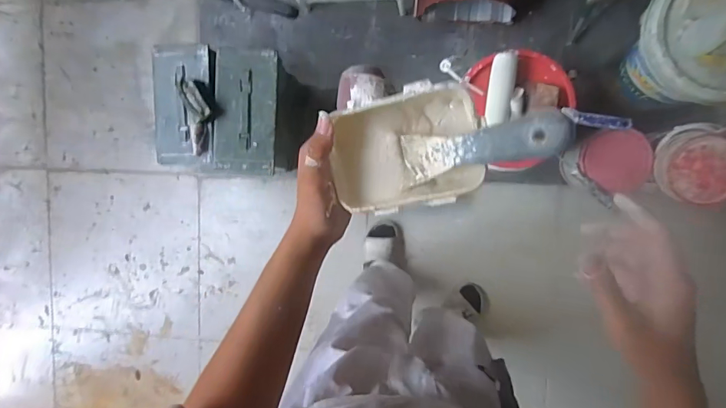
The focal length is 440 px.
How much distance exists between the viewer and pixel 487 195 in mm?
1335

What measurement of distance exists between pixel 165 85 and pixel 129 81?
22.32 inches

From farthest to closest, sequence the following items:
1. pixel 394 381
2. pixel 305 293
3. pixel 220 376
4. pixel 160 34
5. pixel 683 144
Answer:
pixel 160 34
pixel 683 144
pixel 394 381
pixel 305 293
pixel 220 376

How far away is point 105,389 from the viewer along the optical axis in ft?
5.300

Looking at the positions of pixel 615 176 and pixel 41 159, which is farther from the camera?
pixel 41 159

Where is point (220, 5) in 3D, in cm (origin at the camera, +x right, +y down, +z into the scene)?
(-46.8, -65.2, 145.5)

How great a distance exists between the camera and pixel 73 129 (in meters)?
1.557

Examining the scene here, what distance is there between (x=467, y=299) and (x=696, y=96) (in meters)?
0.794

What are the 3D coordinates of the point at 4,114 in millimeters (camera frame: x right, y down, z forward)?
(-1311, -327, 1618)

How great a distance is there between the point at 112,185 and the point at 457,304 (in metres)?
1.250

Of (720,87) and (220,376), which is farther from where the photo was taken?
(720,87)

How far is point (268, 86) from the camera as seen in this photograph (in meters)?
1.100

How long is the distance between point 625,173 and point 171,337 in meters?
1.545

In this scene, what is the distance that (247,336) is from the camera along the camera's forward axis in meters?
0.417

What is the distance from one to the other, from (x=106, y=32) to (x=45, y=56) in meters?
0.236

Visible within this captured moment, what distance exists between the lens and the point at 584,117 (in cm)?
103.8

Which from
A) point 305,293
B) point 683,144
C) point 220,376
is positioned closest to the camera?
point 220,376

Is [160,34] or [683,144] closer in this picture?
[683,144]

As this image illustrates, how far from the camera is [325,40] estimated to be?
4.753 feet

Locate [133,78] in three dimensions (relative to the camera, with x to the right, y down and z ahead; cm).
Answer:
(-81.5, -44.5, 157.1)

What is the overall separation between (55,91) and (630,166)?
1886 millimetres

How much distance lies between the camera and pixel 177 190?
1527 millimetres

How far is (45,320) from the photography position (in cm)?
160.7
